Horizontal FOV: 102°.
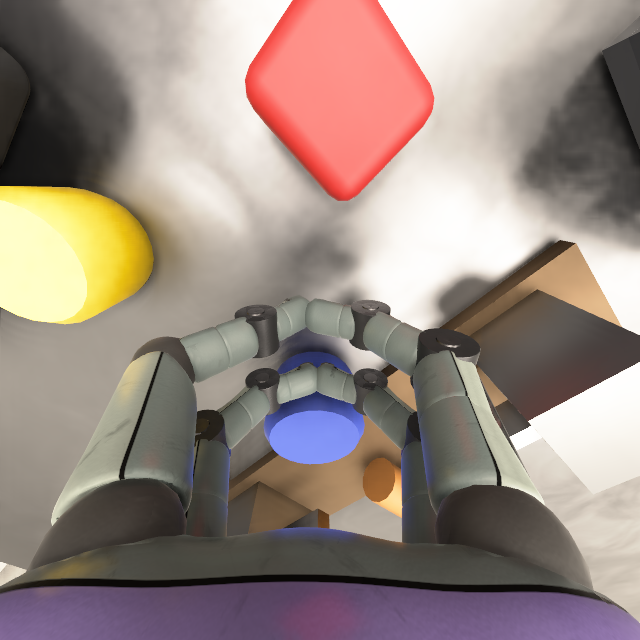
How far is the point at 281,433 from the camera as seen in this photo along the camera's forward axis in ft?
0.46

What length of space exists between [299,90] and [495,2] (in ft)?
0.30

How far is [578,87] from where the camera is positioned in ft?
0.37

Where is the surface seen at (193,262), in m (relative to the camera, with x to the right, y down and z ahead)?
(-0.072, -0.033, 0.147)

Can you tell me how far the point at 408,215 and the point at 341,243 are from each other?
0.123 ft

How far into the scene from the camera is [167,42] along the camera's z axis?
10.7 cm

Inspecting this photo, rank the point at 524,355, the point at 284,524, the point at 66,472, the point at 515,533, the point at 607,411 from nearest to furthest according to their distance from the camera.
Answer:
the point at 515,533, the point at 607,411, the point at 524,355, the point at 284,524, the point at 66,472

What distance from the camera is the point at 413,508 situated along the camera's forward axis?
74mm

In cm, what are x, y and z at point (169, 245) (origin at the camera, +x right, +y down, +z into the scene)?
(-8.3, -4.1, 14.3)

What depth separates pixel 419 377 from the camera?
0.07 meters

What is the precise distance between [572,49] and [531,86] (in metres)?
0.02

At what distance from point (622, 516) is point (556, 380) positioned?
1.011ft

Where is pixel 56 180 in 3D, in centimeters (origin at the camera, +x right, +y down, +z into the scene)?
(-13.2, -7.0, 12.9)

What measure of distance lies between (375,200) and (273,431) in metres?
0.13

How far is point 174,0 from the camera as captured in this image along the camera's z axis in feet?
0.33

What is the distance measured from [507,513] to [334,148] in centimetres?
10.6

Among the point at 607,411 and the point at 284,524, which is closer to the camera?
the point at 607,411

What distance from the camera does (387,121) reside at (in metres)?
0.09

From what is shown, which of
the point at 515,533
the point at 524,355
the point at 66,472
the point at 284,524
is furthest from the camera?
the point at 66,472

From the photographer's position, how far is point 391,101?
85mm

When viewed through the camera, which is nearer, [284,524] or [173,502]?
[173,502]

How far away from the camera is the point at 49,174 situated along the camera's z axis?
128mm

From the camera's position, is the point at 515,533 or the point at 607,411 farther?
the point at 607,411
